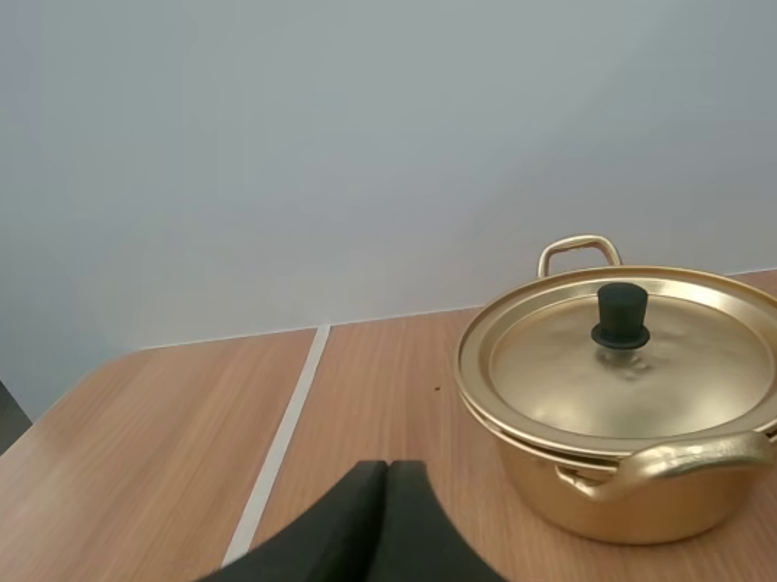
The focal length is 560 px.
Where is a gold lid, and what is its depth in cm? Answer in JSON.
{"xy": [730, 360], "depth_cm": 25.3}
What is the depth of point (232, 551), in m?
0.291
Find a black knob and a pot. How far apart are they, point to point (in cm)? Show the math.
Black knob: pixel (620, 330), depth ≈ 26.4 cm
Pot: pixel (636, 425), depth ≈ 22.6 cm
Gap in the image plane ≈ 4.0 cm
Depth gap = 26.4 - 22.6 = 3.8 cm
Straight-line distance = √(gap in the image plane² + depth gap²) = √(4.0² + 3.8²) = 5.5 cm
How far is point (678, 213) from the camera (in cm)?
44.8
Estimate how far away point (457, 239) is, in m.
0.462
